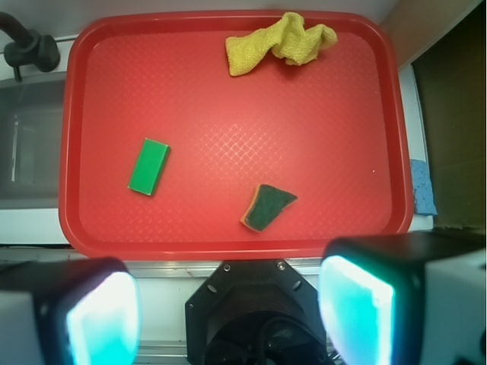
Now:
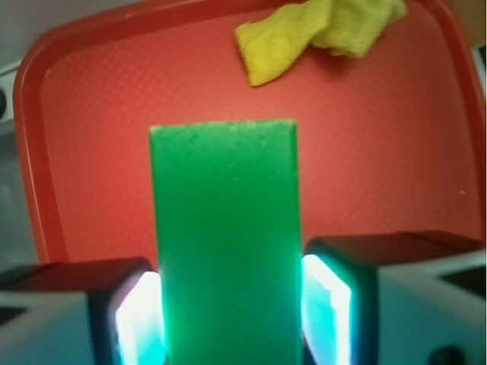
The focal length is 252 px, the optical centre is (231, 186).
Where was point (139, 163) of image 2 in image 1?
[146, 113]
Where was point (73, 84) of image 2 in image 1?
[112, 56]
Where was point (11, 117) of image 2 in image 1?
[64, 70]
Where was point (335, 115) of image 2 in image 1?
[283, 103]
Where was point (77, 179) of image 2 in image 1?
[100, 118]
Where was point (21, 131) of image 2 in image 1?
[70, 81]
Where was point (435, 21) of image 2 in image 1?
[369, 51]
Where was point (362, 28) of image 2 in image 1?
[300, 44]
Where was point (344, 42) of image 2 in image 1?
[289, 53]
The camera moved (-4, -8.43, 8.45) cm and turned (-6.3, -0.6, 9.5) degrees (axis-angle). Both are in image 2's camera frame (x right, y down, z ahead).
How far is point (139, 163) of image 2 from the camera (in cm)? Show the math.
In image 1: (146, 113)
Lens distortion: small
Without the rotation = (146, 113) rotated by (6.3, 0.6, -9.5) degrees = (132, 98)
Parallax in y = 98 - 163 = -65 px
Pixels from centre = 98 - 186 = -88 px
Depth = (focal length * move down - pixels from centre * move ahead) / parallax = (252 * (-8.43) - (-88) * 8.45) / (-65) = (-2124.36 - (-743.6)) / (-65) = -1380.76 / (-65) = 21.2 cm
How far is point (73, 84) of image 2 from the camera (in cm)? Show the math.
In image 1: (112, 56)
Lens distortion: too large to triangulate
Depth ≈ 21.4 cm
